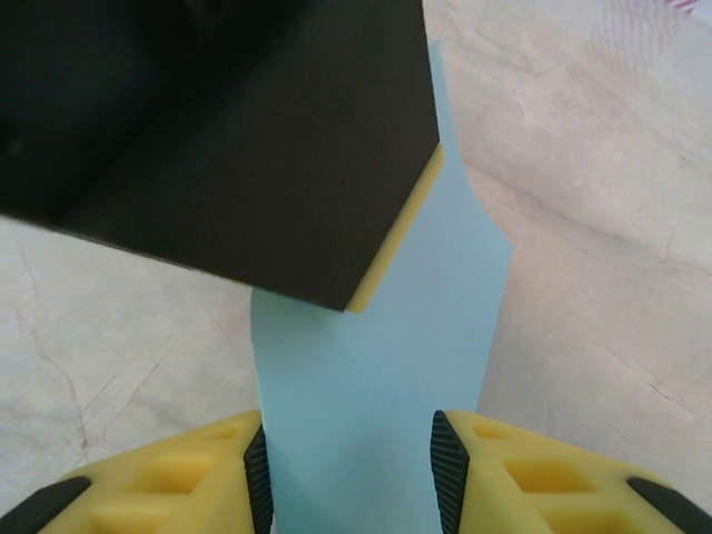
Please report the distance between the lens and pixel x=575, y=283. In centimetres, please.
19.2cm
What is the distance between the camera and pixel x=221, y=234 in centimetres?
4.7cm
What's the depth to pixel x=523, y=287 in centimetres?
18.7cm
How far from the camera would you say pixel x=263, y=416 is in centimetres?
8.7cm
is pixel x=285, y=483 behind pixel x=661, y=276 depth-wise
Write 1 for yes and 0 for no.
0
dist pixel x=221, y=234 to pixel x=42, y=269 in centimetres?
15.9cm
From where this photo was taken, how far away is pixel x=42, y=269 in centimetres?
16.6cm
